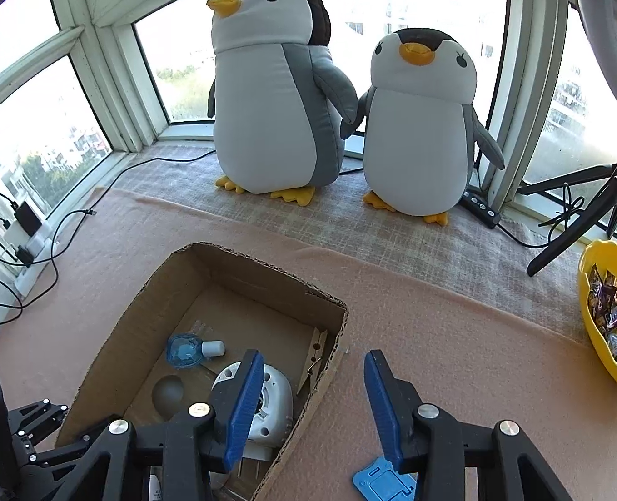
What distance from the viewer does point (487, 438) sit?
2.23 inches

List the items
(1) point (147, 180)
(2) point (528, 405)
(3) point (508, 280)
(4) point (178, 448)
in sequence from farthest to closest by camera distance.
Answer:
(1) point (147, 180)
(3) point (508, 280)
(2) point (528, 405)
(4) point (178, 448)

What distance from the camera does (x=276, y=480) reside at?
0.161m

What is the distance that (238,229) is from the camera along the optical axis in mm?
333

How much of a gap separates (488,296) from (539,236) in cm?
14.2

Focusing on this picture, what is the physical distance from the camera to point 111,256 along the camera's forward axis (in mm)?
342

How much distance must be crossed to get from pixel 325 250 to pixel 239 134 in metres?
0.173

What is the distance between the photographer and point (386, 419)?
0.073 meters

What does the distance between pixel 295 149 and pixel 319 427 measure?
0.918ft

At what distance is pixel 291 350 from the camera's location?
8.92 inches

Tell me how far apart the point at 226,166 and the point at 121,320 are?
0.241 meters

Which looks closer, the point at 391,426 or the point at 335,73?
the point at 391,426

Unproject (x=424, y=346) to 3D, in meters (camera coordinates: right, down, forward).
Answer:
(0.101, 0.081, 0.219)

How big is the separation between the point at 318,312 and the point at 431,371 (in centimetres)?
11.0

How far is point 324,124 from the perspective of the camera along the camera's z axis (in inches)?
11.66

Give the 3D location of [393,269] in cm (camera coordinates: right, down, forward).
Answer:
(8.6, 1.8, 27.6)

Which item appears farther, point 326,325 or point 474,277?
point 474,277

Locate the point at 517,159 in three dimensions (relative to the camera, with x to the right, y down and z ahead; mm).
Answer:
(236, -114, 245)

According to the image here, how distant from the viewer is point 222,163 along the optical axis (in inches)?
14.35

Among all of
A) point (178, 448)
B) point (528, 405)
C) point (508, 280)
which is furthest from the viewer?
point (508, 280)

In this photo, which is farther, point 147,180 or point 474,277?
point 147,180

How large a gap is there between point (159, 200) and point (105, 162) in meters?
0.308

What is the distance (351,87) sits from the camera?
0.266 metres
